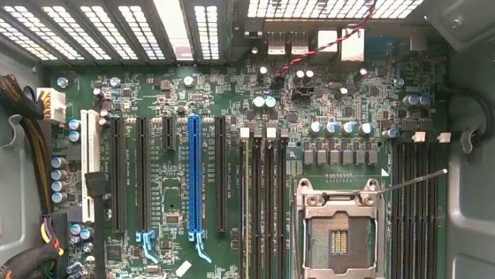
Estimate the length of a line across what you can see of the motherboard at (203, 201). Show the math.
True span ≈ 32.4 cm
Endpoints: (57, 204), (446, 198)
Apparent span = sqrt((446 - 57)^2 + (204 - 198)^2) = 389 px
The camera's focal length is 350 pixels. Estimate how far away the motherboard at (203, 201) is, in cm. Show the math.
Depth = focal length * true span / apparent span = 350 * 32.4 / 389 = 29.2 cm
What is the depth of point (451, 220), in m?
0.289
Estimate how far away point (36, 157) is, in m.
0.266
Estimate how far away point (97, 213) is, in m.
0.270
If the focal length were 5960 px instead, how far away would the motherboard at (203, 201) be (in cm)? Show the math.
Depth = focal length * true span / apparent span = 5960 * 32.4 / 389 = 496.4 cm
